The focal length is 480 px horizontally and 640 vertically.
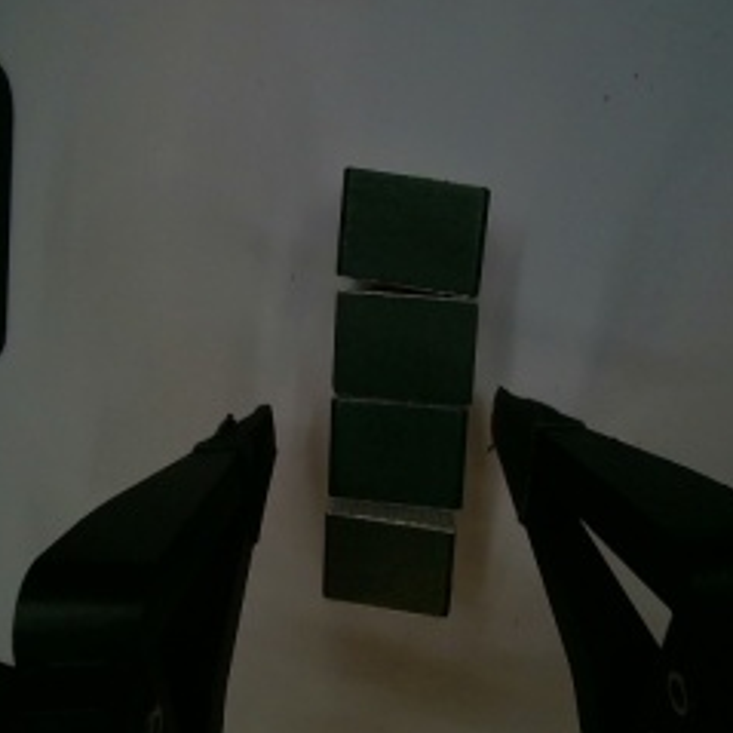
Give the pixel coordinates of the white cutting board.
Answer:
(151, 256)

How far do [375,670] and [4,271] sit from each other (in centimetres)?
19.0

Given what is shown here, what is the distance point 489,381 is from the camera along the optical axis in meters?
0.174

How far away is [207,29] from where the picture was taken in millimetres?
172

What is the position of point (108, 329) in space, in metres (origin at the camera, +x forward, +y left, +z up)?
(0.190, 0.103, 0.011)

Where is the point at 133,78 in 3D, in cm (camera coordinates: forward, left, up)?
(17.8, 8.7, 8.1)

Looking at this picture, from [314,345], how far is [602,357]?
0.340 feet

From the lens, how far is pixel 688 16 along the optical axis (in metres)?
0.153

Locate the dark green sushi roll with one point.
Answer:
(403, 384)

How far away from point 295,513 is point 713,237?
0.540ft

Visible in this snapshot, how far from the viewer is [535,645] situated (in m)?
0.181

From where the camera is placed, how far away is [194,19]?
17.2cm

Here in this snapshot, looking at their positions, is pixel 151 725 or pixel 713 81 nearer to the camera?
pixel 151 725

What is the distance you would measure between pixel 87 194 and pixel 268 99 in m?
0.078

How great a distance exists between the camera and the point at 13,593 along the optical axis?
0.207 meters

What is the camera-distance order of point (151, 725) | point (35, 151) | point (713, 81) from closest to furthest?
point (151, 725)
point (713, 81)
point (35, 151)

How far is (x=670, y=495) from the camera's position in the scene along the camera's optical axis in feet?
0.276

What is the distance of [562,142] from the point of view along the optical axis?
16.2cm
